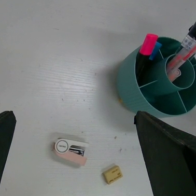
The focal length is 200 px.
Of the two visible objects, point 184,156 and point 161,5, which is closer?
point 184,156

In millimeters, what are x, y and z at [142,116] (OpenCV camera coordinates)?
(29, 12, 137)

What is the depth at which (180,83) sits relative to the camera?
0.375 m

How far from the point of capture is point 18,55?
37.4 centimetres

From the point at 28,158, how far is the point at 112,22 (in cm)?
34.0

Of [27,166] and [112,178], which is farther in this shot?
[112,178]

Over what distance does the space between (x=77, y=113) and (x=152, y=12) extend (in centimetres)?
32.4

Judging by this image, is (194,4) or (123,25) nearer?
(123,25)

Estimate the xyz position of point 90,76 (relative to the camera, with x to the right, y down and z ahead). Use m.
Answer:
(-0.015, -0.044, 0.421)

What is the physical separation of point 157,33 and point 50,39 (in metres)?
0.267

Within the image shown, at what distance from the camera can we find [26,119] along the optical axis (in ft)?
1.181

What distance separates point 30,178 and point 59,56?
0.235 meters

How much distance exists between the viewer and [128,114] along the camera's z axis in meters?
0.438

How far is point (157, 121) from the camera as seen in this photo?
4.69 inches

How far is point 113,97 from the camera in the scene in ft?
1.419

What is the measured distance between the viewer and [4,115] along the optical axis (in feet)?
0.423

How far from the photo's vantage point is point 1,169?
12.2cm
